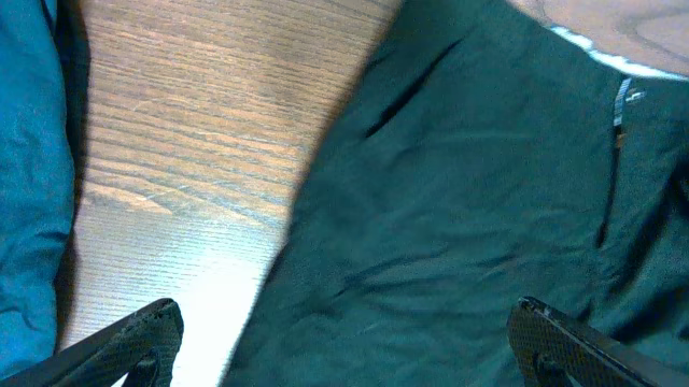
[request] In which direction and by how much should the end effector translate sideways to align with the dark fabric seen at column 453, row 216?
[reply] 99 millimeters to the right
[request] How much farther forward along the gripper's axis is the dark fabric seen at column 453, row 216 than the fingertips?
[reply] 215 millimeters
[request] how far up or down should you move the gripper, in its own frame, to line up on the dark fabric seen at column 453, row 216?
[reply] 91 millimeters down
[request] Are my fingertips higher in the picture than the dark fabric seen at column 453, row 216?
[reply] no
